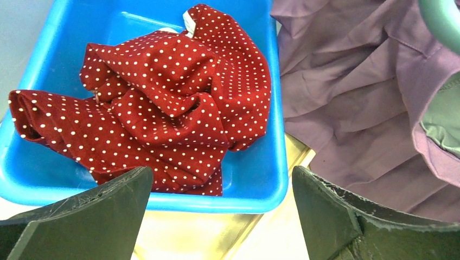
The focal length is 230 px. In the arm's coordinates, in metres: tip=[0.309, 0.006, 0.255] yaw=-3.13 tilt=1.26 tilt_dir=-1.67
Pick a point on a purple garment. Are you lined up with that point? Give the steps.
Purple garment: at (368, 66)
Spot straight below the gripper: (188, 196)
Offset right in the image ≈ 0.201 m
Offset up in the image ≈ 0.159 m
Image right, in the arm's axes = (cos(yaw), sin(yaw)) = (cos(-3.13), sin(-3.13)) = (-1.000, -0.012)
Image up, in the arm's axes = (-sin(yaw), cos(yaw)) = (0.012, -1.000)
Move = offset right × image right + offset up × image up = 0.201 × (-1.000, -0.012) + 0.159 × (0.012, -1.000) = (-0.199, -0.161) m
Goal = tip + move = (0.309, 0.006) + (-0.199, -0.161) = (0.110, -0.155) m
Length of the move = √((-0.199)² + (-0.161)²) = 0.256 m
Lined up (within 0.02 m)? 0.256 ≥ 0.02, so no
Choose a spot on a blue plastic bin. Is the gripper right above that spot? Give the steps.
Blue plastic bin: at (42, 177)
Spot straight below the gripper: (188, 196)
Offset right in the image ≈ -0.156 m
Offset up in the image ≈ 0.019 m
Image right, in the arm's axes = (cos(yaw), sin(yaw)) = (cos(-3.13), sin(-3.13)) = (-1.000, -0.012)
Image up, in the arm's axes = (-sin(yaw), cos(yaw)) = (0.012, -1.000)
Move = offset right × image right + offset up × image up = -0.156 × (-1.000, -0.012) + 0.019 × (0.012, -1.000) = (0.156, -0.017) m
Goal = tip + move = (0.309, 0.006) + (0.156, -0.017) = (0.465, -0.011) m
Length of the move = √(0.156² + (-0.017)²) = 0.157 m
Lined up (within 0.02 m)? 0.157 ≥ 0.02, so no
